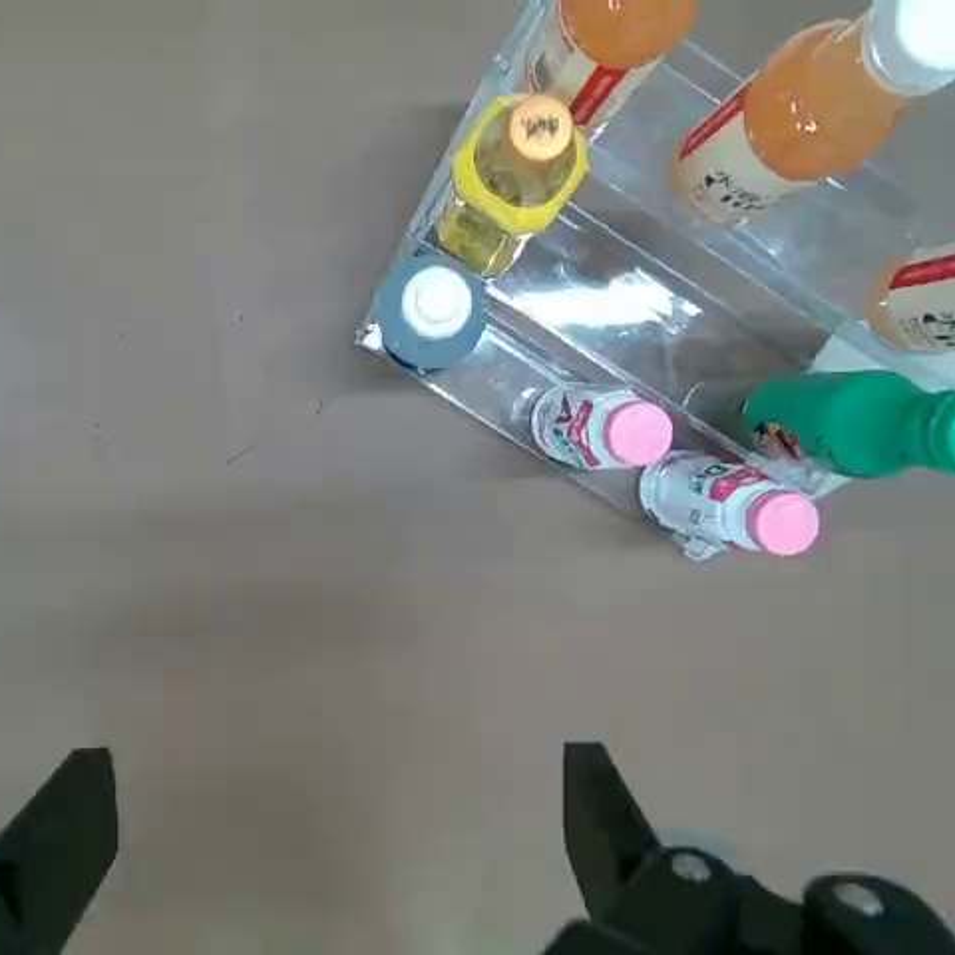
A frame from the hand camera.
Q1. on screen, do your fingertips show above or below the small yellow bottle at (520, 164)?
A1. below

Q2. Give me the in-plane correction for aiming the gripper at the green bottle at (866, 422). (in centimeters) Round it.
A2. right 28; up 5

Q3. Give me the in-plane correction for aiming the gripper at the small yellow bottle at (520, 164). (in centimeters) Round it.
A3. right 7; up 18

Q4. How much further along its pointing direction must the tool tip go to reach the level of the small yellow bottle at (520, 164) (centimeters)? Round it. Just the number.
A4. 22

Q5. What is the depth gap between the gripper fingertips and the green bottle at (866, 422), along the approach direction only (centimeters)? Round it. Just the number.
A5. 29

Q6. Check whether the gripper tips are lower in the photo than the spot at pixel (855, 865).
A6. no

